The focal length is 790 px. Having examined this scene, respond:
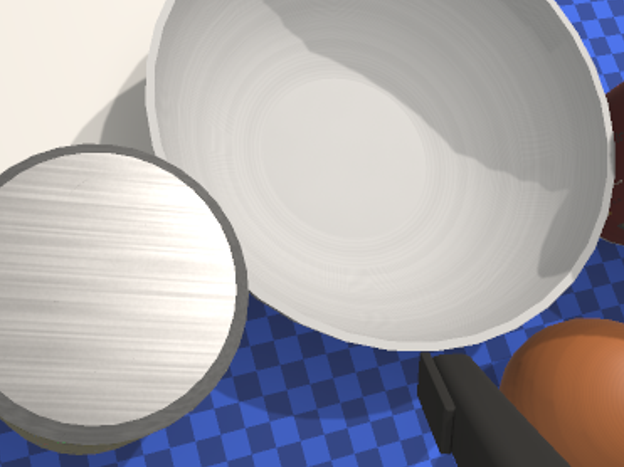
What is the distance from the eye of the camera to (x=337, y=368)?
312 millimetres

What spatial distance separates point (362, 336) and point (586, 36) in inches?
8.75

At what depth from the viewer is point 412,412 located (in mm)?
316

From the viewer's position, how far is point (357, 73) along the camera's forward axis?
346mm

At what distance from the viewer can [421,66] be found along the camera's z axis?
13.80 inches

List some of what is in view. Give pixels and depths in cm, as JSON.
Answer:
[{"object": "ball", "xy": [608, 405], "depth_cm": 27.0}, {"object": "can", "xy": [91, 296], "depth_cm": 18.2}, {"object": "bowl", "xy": [384, 121], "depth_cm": 34.4}]

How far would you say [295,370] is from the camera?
30.7 cm

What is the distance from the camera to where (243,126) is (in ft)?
1.056

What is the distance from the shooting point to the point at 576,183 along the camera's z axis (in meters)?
0.317

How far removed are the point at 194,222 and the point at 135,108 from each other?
13.8 centimetres

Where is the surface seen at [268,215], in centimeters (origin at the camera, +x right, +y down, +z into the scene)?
(-1.7, -0.7, 31.4)

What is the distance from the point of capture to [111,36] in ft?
1.057

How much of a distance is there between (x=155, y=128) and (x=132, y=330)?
0.314ft

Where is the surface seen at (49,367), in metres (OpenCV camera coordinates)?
(-0.059, 0.030, 0.175)
